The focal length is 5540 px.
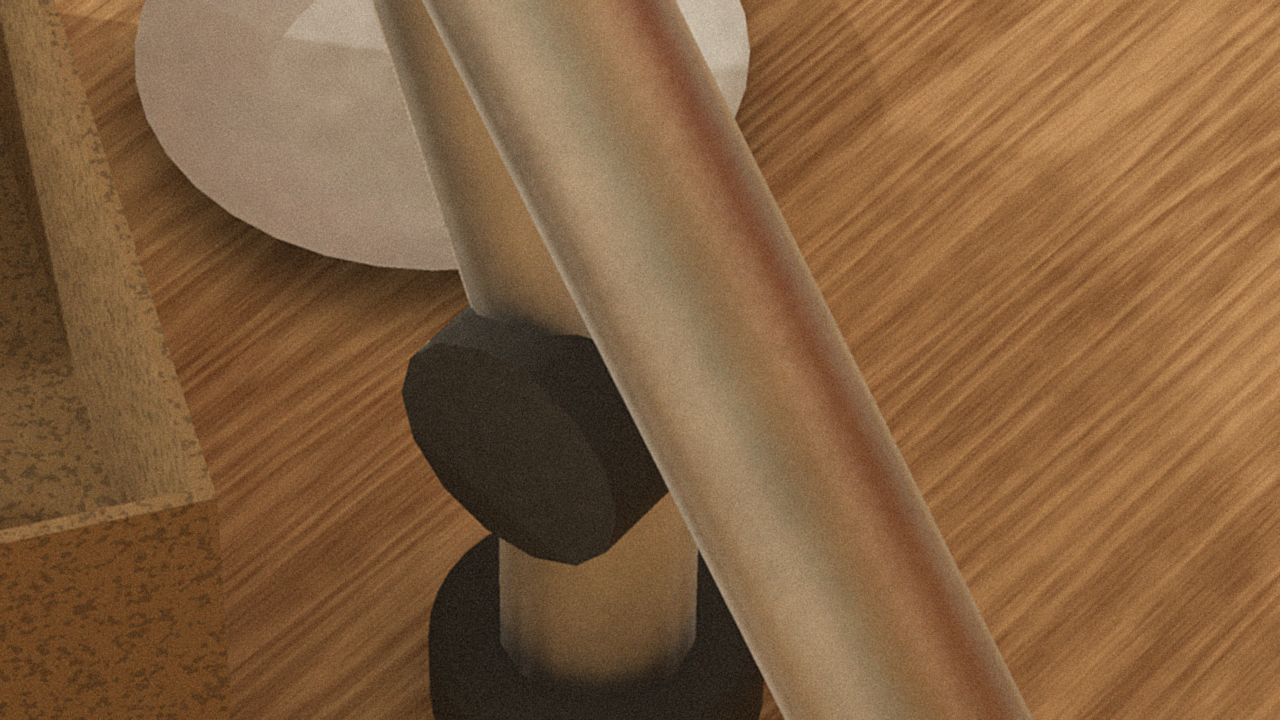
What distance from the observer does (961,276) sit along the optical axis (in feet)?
6.215

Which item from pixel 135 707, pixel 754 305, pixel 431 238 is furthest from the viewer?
pixel 431 238

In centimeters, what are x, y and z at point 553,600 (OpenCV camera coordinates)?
(-2.6, 7.3, 169.0)

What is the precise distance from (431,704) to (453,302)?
0.587 ft

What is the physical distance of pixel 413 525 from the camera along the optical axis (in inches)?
71.47

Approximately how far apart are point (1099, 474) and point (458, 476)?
273 millimetres

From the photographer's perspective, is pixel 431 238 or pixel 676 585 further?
pixel 431 238

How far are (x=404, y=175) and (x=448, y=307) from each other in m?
0.061

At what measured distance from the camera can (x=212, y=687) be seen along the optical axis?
1658 mm

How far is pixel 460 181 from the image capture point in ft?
5.198

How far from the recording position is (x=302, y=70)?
1953 millimetres

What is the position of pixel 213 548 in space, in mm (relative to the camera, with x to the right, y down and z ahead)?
(-124, 55, 1613)

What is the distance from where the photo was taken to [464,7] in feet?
4.942

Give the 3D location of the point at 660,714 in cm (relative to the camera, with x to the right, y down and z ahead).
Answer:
(0.6, 11.0, 171.8)

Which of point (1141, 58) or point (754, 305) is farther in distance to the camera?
point (1141, 58)

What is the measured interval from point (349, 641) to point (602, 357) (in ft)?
0.886

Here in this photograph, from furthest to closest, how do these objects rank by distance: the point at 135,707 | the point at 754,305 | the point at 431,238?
the point at 431,238
the point at 135,707
the point at 754,305

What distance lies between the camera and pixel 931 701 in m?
1.530

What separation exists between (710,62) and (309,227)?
0.160m

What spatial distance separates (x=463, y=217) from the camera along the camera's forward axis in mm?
1595

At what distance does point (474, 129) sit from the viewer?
1569mm

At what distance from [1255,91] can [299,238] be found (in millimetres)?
347

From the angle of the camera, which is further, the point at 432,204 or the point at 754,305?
the point at 432,204
